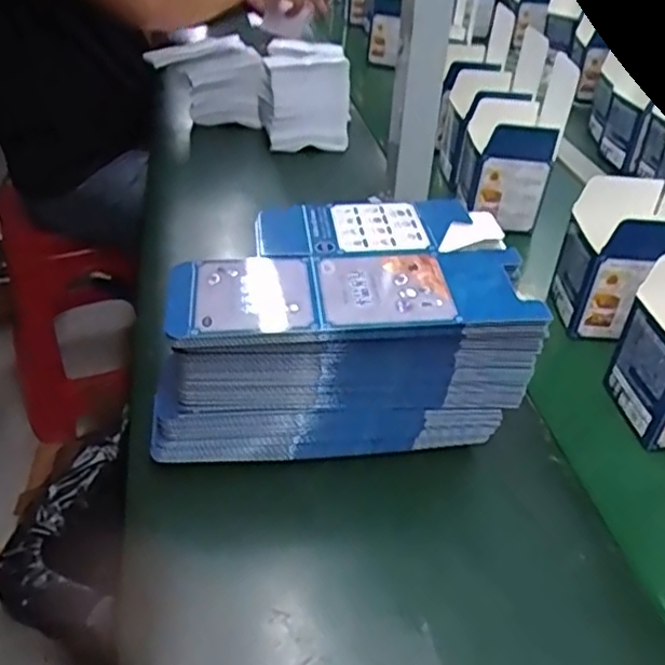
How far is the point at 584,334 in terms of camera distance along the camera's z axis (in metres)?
0.615

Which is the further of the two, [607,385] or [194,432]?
[607,385]

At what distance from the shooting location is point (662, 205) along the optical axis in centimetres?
61.4

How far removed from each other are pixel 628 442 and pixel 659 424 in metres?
0.040

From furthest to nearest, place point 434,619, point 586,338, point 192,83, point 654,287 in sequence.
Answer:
point 192,83 > point 586,338 > point 654,287 > point 434,619

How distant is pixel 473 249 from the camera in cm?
48.6

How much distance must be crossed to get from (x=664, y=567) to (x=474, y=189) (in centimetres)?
43.0

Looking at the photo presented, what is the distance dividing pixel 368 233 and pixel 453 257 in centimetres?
6.5

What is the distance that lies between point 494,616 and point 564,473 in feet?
0.429

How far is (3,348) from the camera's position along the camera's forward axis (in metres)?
1.537

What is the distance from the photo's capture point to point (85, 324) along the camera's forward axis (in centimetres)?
158.1

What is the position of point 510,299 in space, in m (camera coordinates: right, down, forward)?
(0.114, -0.021, 0.442)

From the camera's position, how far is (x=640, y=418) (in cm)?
52.4

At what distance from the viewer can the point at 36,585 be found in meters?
0.637

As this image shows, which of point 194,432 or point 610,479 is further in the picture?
point 610,479

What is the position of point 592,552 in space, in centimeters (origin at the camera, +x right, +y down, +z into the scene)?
(16.9, 14.3, 44.6)

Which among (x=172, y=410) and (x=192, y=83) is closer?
(x=172, y=410)

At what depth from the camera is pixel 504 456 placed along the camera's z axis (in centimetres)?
49.6

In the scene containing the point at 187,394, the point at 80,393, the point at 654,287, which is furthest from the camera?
the point at 80,393

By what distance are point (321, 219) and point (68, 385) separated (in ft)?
2.957

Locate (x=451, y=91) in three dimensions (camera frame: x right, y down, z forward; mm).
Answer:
(144, -292, 831)

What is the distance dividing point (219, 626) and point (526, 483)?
8.96 inches

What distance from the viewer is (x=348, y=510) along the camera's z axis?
1.515ft
